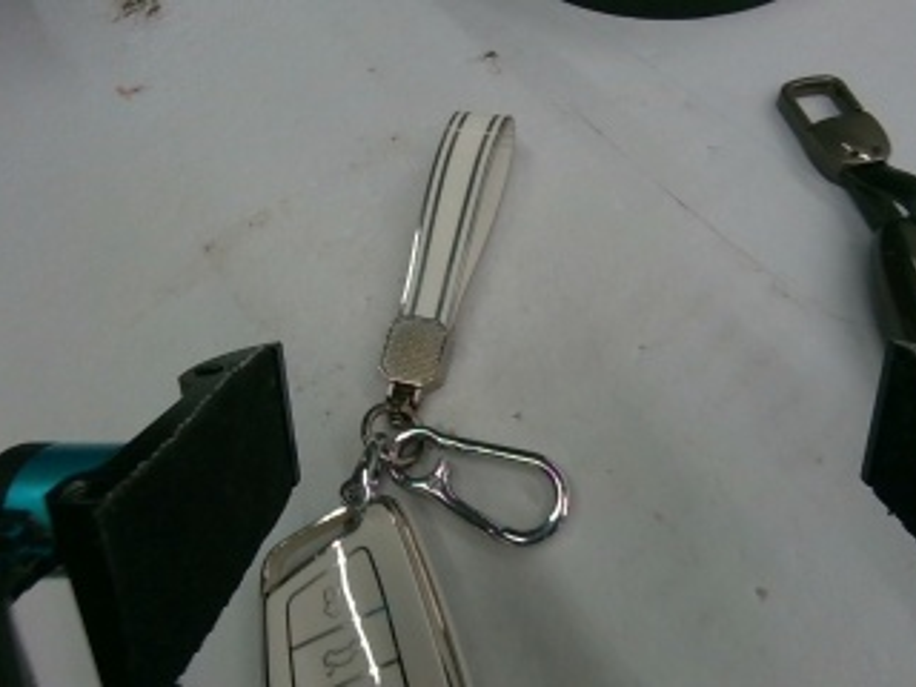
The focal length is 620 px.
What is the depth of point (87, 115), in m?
0.227
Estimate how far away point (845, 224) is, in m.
0.178
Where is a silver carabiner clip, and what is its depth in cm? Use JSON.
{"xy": [430, 485], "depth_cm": 14.7}
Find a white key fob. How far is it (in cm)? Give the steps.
Location: (359, 634)
Edges: (264, 591), (436, 591)
Size in the image = 436 - 264 = 172 px
Physical size ≈ 3.7 cm
Depth = focal length * physical size / size in the image = 620 * 3.7 / 172 = 13.3 cm
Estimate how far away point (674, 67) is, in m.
0.215
